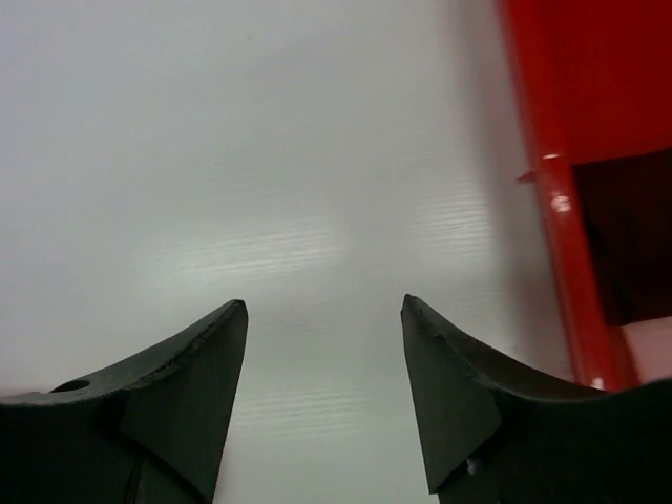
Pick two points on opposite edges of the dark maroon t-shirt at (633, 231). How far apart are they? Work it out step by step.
True size ≈ 9.9 cm
Endpoints: (621, 158), (649, 318)
Size in the image = √((649 − 621)² + (318 − 158)²) = 162 px
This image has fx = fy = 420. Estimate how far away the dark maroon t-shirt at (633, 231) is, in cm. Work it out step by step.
Distance = focal length × true size / size in the image = 420 × 9.9 / 162 = 25.7 cm
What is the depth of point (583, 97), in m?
0.28
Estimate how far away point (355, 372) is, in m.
0.31
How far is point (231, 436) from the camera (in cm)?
32.8
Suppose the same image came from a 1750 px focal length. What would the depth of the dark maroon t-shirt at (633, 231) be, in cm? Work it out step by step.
Distance = focal length × true size / size in the image = 1750 × 9.9 / 162 = 106.9 cm
